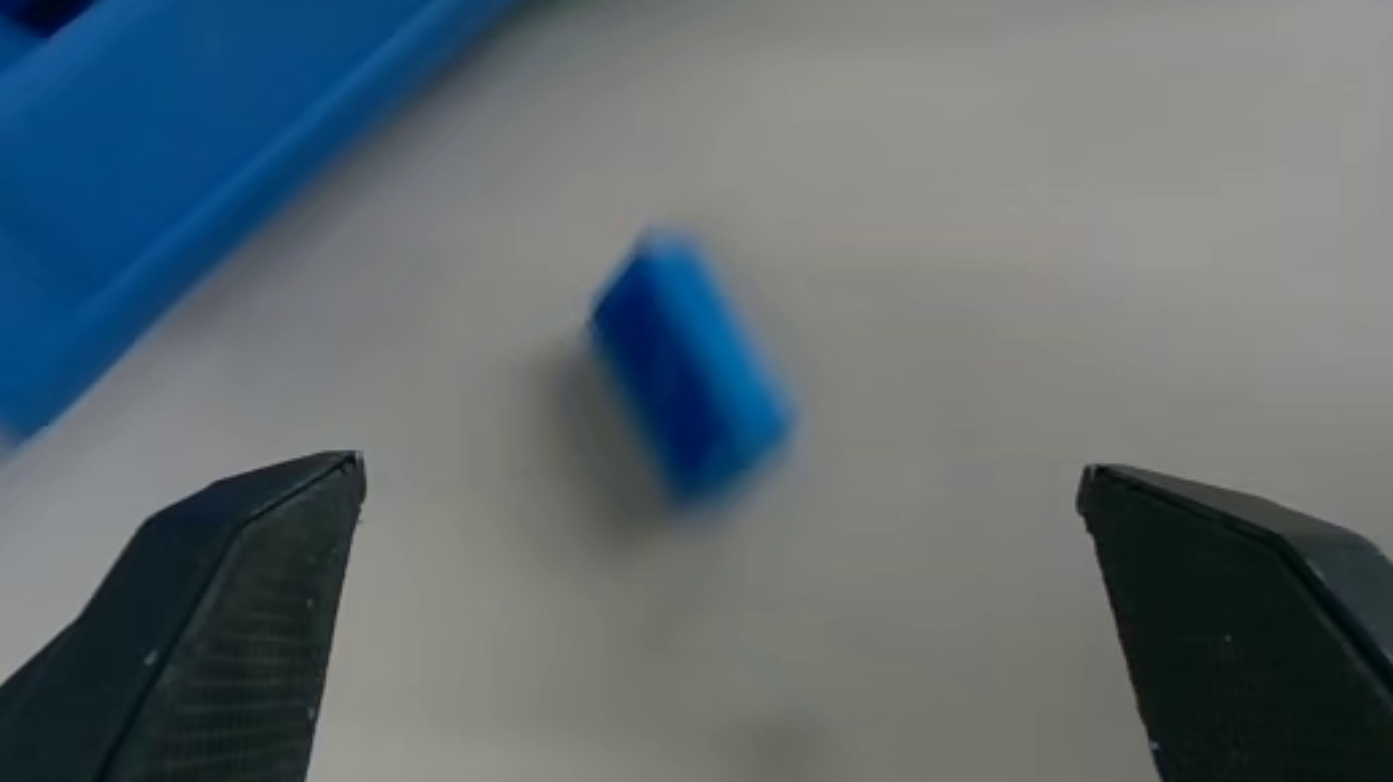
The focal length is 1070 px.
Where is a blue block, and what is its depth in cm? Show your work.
Location: (693, 370)
Edge pixels: (624, 262), (744, 479)
Size in pixels = sqrt((744 - 624)^2 + (479 - 262)^2) = 248 px
Actual size: about 3.4 cm
Depth = focal length * actual size / size in pixels = 1070 * 3.4 / 248 = 14.7 cm
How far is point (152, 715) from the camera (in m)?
0.060
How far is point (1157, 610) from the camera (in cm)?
8.5
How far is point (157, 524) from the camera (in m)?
0.075
